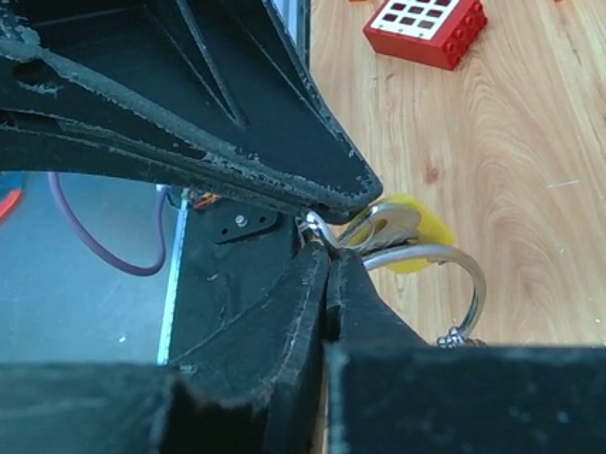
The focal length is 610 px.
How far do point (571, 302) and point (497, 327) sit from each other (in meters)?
0.050

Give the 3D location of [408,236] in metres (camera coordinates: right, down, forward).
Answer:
(0.028, 0.002, 0.162)

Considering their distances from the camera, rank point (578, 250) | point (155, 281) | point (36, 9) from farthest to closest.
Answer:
1. point (155, 281)
2. point (578, 250)
3. point (36, 9)

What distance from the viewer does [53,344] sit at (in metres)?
0.614

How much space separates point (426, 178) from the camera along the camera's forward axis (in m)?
0.490

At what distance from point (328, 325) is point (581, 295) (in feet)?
1.096

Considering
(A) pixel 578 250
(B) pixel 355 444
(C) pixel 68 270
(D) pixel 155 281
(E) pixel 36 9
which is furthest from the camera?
(C) pixel 68 270

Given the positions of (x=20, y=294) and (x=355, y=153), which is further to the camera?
(x=20, y=294)

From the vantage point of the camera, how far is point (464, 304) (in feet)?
1.381

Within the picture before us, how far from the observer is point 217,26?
0.520 ft

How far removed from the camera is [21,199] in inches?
30.67

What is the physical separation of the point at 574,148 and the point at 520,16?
15.9 cm

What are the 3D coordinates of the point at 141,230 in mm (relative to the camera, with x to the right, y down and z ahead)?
(-161, 2, 632)

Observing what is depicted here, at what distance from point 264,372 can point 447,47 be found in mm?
491

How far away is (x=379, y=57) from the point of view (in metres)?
0.590

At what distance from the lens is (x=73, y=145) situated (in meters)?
0.142

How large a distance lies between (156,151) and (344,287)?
0.186 feet

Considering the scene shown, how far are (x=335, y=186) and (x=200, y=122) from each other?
0.114 ft

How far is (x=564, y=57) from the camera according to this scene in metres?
0.478

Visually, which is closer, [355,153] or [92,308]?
[355,153]

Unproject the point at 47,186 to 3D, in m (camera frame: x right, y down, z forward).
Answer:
(-0.307, -0.051, 0.764)

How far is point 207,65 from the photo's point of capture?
14.5cm

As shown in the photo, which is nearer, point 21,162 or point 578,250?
point 21,162
